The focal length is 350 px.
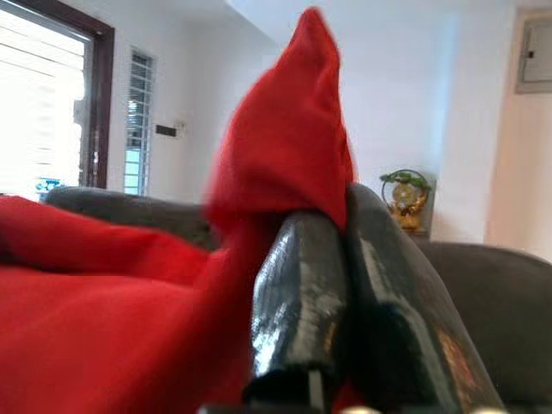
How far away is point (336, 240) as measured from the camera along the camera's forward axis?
6.6 centimetres

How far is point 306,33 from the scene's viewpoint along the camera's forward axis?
0.292 ft

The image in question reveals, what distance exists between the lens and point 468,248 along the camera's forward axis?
0.693 m

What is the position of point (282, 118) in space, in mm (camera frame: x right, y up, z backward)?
(2, 20, -83)

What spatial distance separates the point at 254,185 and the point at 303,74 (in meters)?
0.030

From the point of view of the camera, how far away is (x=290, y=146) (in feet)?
0.262

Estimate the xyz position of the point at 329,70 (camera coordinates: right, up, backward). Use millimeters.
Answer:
(13, 33, -86)

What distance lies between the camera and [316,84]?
0.085 metres

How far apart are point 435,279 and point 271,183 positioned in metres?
0.039

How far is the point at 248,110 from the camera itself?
87mm

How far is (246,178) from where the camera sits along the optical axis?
3.27 inches

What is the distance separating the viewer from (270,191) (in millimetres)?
80

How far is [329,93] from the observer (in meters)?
0.084

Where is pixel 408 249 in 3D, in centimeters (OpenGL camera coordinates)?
(2.4, -0.8, -6.2)
